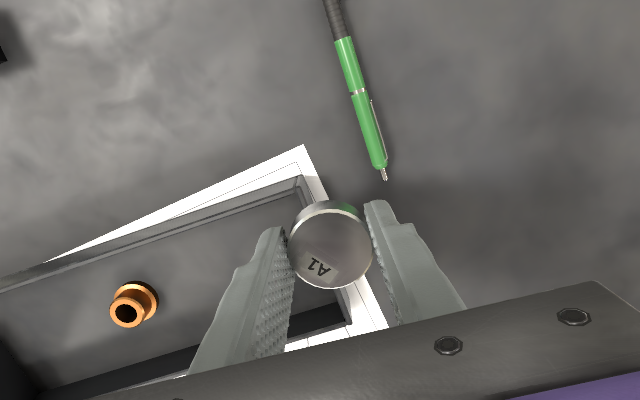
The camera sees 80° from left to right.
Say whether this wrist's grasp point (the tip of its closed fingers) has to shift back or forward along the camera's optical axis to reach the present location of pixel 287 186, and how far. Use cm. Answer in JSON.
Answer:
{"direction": "forward", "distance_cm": 4.4}

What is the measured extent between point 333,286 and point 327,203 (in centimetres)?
3.9

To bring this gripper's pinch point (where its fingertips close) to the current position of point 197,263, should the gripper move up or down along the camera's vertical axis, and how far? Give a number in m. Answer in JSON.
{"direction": "down", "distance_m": 0.027}

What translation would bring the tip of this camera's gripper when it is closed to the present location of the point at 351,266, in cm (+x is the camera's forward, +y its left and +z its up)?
(-1.0, -1.0, -1.3)

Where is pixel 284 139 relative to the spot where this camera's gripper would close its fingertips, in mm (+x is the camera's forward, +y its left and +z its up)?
(59, 27, 57)

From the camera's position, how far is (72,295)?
0.272 metres

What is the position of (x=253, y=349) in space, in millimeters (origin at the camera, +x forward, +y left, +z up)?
(100, 18, -39)

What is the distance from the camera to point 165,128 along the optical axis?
242mm

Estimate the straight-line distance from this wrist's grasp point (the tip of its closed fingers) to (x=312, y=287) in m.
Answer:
0.097

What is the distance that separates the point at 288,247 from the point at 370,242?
0.037 metres

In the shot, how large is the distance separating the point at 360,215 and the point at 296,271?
4.0 centimetres

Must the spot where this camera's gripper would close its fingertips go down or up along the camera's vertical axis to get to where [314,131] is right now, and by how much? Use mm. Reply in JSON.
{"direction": "up", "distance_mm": 62}

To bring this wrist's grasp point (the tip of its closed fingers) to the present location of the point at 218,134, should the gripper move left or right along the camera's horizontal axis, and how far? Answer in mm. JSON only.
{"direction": "left", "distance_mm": 69}

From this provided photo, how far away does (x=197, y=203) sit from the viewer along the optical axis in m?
0.256

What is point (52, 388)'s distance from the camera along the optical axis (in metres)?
0.297

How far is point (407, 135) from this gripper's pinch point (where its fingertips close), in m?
0.098

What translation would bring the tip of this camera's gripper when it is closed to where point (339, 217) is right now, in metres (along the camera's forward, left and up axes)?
(-0.017, -0.004, 0.010)

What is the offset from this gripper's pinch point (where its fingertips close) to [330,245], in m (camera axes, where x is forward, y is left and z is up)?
(-0.013, 0.000, -0.003)

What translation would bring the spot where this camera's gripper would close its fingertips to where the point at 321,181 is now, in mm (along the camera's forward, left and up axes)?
(67, 3, 30)

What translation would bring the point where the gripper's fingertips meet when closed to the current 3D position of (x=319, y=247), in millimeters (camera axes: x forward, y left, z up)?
(-13, 5, -4)
